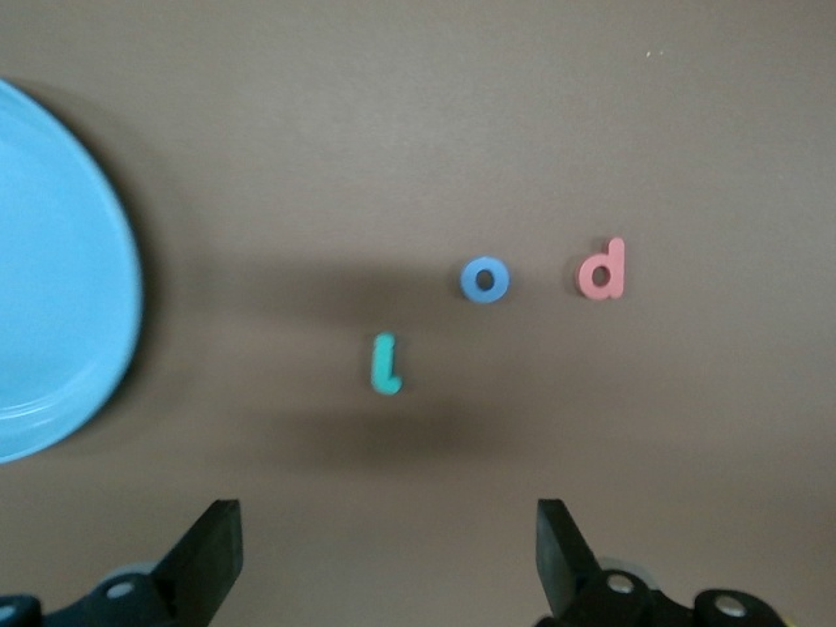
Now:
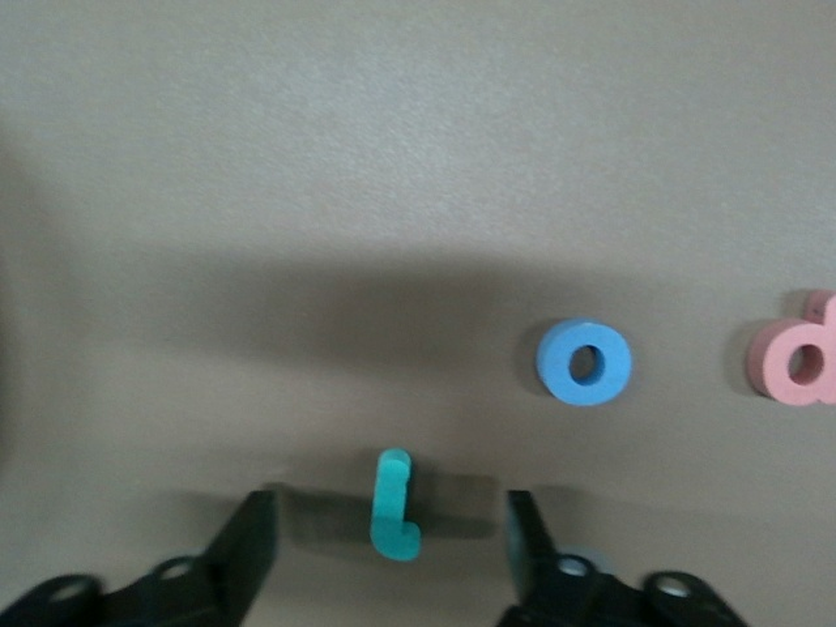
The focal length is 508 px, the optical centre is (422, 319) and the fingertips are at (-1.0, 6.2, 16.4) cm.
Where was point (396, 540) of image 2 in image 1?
[387, 382]
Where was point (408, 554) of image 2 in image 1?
[393, 389]
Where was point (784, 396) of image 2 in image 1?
[591, 294]
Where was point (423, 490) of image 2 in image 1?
[401, 355]
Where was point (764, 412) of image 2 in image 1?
[582, 303]
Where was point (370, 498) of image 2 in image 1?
[371, 362]
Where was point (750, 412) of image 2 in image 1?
[574, 304]
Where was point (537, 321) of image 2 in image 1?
[458, 258]
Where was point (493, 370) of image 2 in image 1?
[436, 287]
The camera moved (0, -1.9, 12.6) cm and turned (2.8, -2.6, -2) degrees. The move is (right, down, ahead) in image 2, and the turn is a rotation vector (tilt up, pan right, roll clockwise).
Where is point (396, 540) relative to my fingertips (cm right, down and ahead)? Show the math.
In image 1: (387, 382)
Lens distortion: small
Without the rotation = (387, 382) rotated by (-2.8, 2.6, 2) degrees = (407, 406)
Disparity in y = 406 - 540 = -134 px
Pixels from centre = 406 - 319 = 87 px
Depth = (focal length * move down - pixels from centre * move ahead) / disparity = (508 * (-1.9) - 87 * 12.6) / (-134) = (-965.2 - 1096.2) / (-134) = -2061.4 / (-134) = 15.4 cm
Right of the camera = (x - centre x) * depth / focal length = (396 - 422) * 15.4 / 508 = -0.8 cm
Down from the camera = (y - centre y) * depth / focal length = (540 - 319) * 15.4 / 508 = 6.7 cm
From the fingertips = (right, down, depth) - fingertips = (-0.8, 6.7, 15.4) - (-1.0, 6.2, 16.4) = (0.2, 0.5, -1.0) cm
Is that point where the fingertips would close? yes
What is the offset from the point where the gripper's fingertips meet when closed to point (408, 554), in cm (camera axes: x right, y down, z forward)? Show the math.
In image 1: (393, 389)
Lens distortion: small
Without the rotation = (393, 389) rotated by (-2.8, 2.6, 2) degrees = (413, 414)
Disparity in y = 414 - 554 = -140 px
Pixels from centre = 414 - 319 = 95 px
Depth = (focal length * move down - pixels from centre * move ahead) / disparity = (508 * (-1.9) - 95 * 12.6) / (-140) = (-965.2 - 1197) / (-140) = -2162.2 / (-140) = 15.4 cm
Right of the camera = (x - centre x) * depth / focal length = (408 - 422) * 15.4 / 508 = -0.4 cm
Down from the camera = (y - centre y) * depth / focal length = (554 - 319) * 15.4 / 508 = 7.1 cm
From the fingertips = (right, down, depth) - fingertips = (-0.4, 7.1, 15.4) - (-1.0, 6.2, 16.4) = (0.6, 0.9, -1.0) cm
Is that point where the fingertips would close? yes
